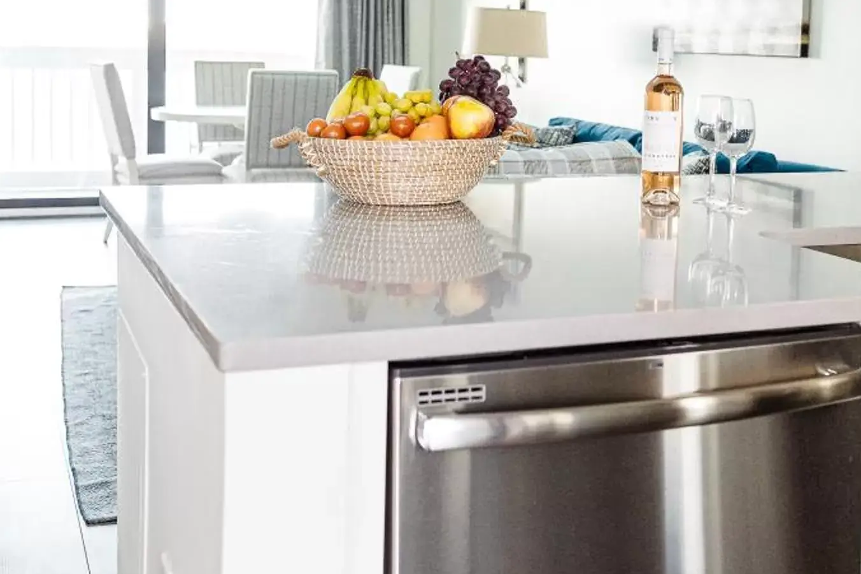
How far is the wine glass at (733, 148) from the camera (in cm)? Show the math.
Endpoints: (737, 98), (726, 213)
Real size ≈ 19.8 cm
Size in the image = √((737 − 726)² + (213 − 98)²) = 116 px
Focal length ≈ 1210 px
Distance = focal length × real size / size in the image = 1210 × 19.8 / 116 = 206.5 cm
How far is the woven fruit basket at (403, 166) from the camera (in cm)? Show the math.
Endpoints: (299, 152), (505, 151)
Real size ≈ 32.8 cm
Size in the image = √((505 − 299)² + (152 − 151)²) = 206 px
Distance = focal length × real size / size in the image = 1210 × 32.8 / 206 = 192.7 cm
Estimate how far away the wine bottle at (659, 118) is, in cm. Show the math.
Endpoints: (668, 26), (658, 210)
Real size ≈ 30.4 cm
Size in the image = √((668 − 658)² + (210 − 26)²) = 184 px
Distance = focal length × real size / size in the image = 1210 × 30.4 / 184 = 199.9 cm
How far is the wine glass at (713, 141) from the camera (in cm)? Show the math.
Endpoints: (716, 95), (708, 209)
Real size ≈ 19.5 cm
Size in the image = √((716 − 708)² + (209 − 95)²) = 114 px
Distance = focal length × real size / size in the image = 1210 × 19.5 / 114 = 207.0 cm
